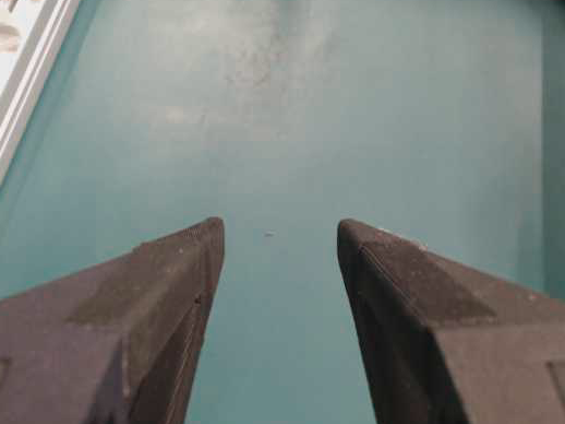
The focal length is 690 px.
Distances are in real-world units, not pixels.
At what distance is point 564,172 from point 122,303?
0.801 feet

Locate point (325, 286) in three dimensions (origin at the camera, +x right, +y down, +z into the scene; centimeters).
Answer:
(1.6, 2.8, 25.9)

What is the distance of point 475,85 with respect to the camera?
0.305 metres

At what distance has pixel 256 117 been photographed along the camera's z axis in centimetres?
29.3

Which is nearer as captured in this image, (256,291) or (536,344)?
(536,344)

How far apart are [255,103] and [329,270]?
82 mm

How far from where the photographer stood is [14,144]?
0.275 metres

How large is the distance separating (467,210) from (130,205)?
5.24 inches

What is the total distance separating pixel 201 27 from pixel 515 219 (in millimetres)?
160

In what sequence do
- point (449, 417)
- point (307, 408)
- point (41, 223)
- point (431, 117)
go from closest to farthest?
1. point (449, 417)
2. point (307, 408)
3. point (41, 223)
4. point (431, 117)

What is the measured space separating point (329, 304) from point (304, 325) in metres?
0.012

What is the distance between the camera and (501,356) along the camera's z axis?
0.237ft

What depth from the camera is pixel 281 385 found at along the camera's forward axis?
242 mm

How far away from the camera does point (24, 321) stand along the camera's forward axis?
0.078m

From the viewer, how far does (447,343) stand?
7.4 centimetres

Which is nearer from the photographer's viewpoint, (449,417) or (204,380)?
(449,417)

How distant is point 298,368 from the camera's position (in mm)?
245

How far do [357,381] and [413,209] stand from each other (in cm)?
7.3

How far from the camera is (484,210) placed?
277 millimetres

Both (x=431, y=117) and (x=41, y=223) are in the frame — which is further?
(x=431, y=117)

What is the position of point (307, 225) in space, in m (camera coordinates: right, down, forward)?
(0.010, 0.005, 0.271)

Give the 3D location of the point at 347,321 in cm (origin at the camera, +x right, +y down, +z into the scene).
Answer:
(2.4, 4.0, 25.3)

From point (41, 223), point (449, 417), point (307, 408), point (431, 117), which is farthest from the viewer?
point (431, 117)
